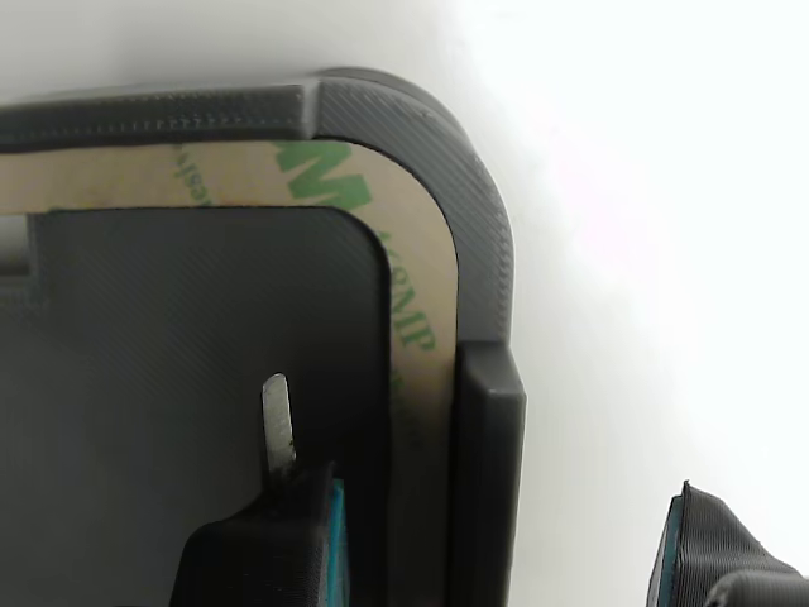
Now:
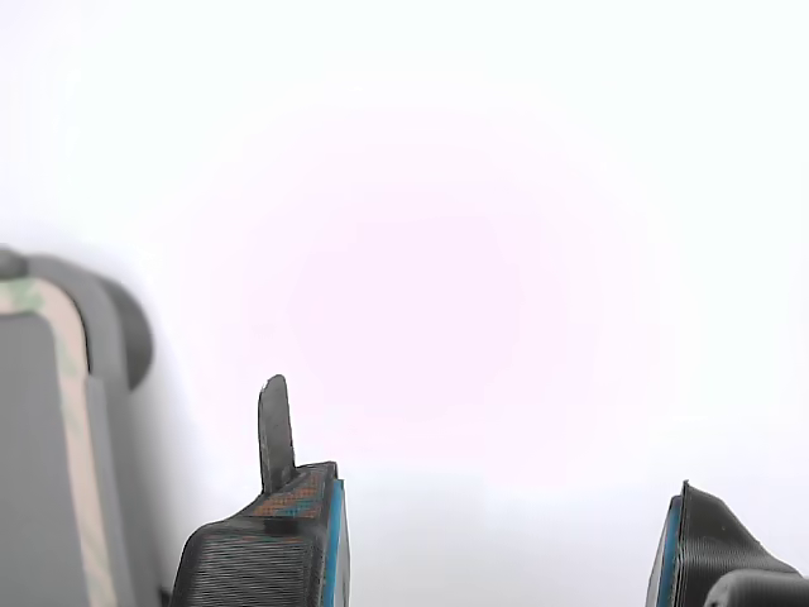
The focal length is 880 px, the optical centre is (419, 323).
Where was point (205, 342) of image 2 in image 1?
[570, 213]
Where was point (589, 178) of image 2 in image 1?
out of view
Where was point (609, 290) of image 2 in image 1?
out of view
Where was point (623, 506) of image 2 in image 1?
out of view
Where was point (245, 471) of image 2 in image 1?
[595, 413]
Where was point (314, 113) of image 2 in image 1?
out of view
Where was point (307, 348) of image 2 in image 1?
[722, 246]
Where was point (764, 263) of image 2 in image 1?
out of view
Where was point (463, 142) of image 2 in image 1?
out of view
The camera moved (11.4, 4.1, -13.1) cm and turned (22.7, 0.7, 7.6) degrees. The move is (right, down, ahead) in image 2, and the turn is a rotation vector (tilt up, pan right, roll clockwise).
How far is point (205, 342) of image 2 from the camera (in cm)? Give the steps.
In image 1: (570, 213)
Lens distortion: small
Without the rotation = (570, 213) rotated by (-22.7, -0.7, -7.6) degrees = (570, 548)
Shift in x = 570 - 205 = 365 px
Pixels from centre = 570 - 419 = 151 px
Depth = (focal length * move right - pixels from centre * move ahead) / shift = (880 * 11.4 - 151 * (-13.1)) / 365 = (10032 - (-1978.1)) / 365 = 12010.1 / 365 = 32.9 cm
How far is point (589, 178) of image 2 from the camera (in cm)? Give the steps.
In image 1: out of view, so can't triangulate
Depth by eye ~ 33.3 cm
